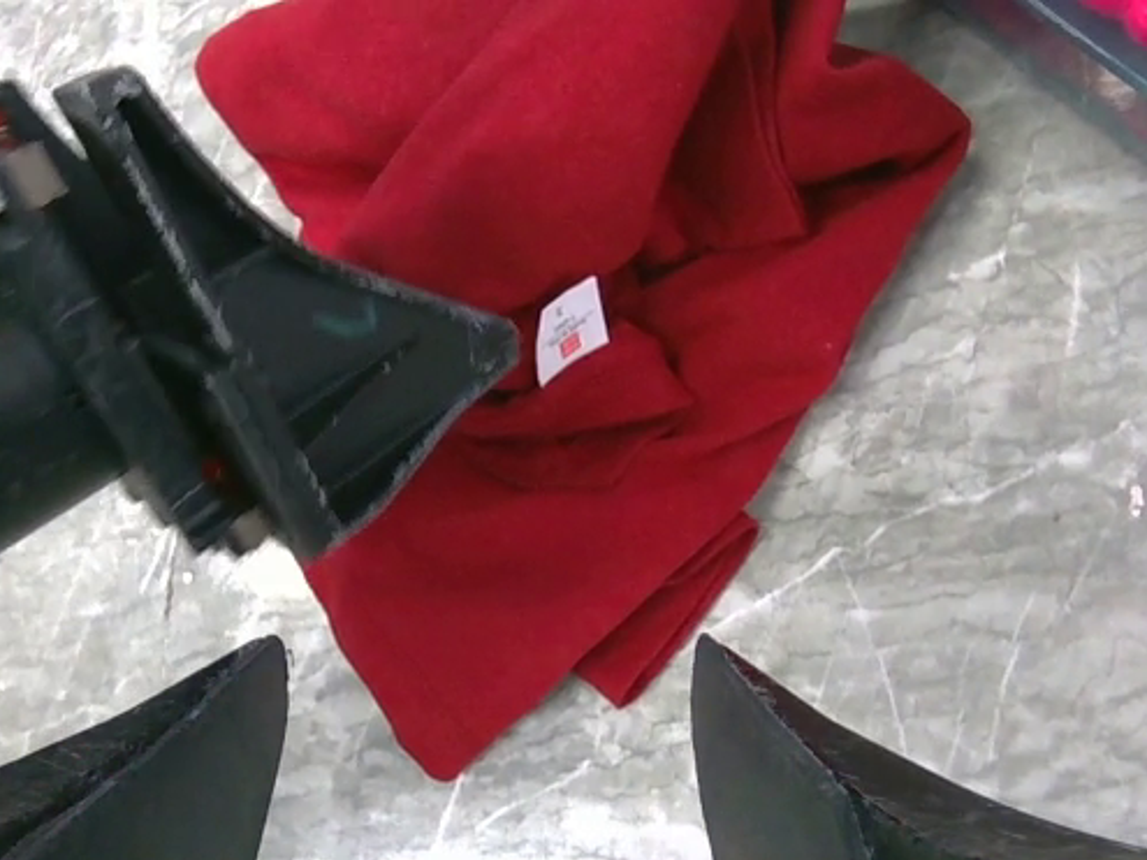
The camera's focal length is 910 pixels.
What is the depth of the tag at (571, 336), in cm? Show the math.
Actual size ≈ 1.8 cm
Edge pixels: (551, 304), (584, 356)
Apparent size = sqrt((584 - 551)^2 + (356 - 304)^2) = 62 px
Depth = focal length * actual size / apparent size = 910 * 1.8 / 62 = 26.4 cm
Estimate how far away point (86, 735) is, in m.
0.10
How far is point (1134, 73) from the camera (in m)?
0.20
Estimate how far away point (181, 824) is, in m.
0.10
